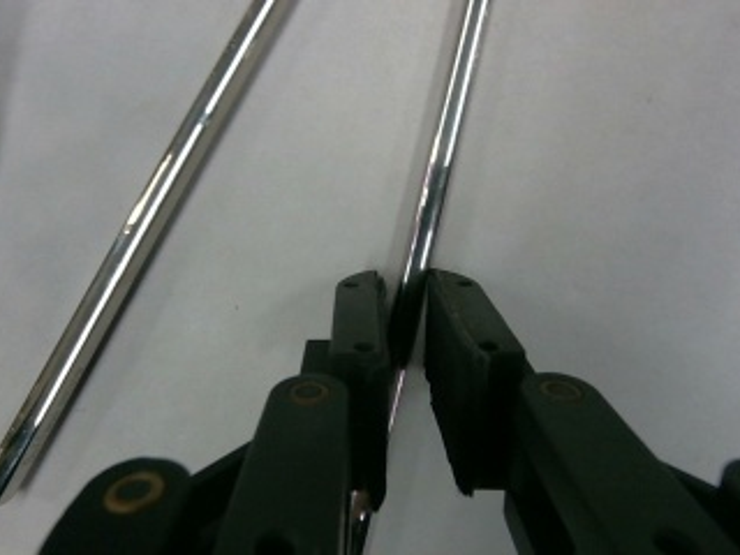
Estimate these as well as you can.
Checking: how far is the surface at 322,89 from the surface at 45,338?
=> Roughly 8cm
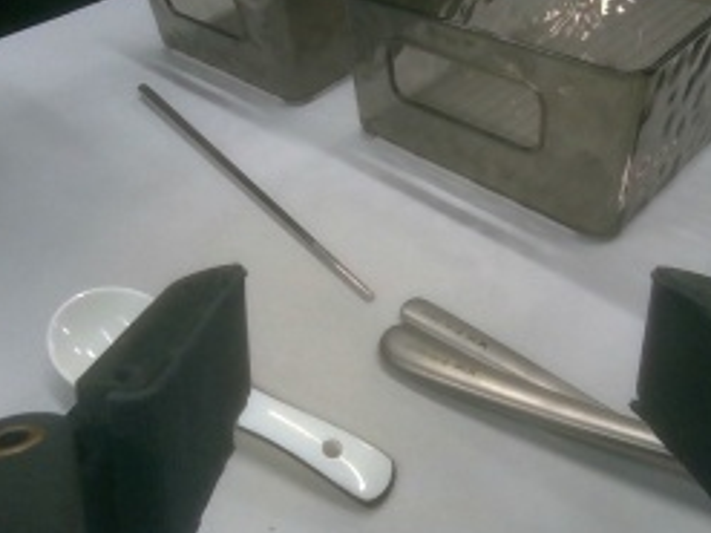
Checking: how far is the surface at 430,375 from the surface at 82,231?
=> Roughly 19cm
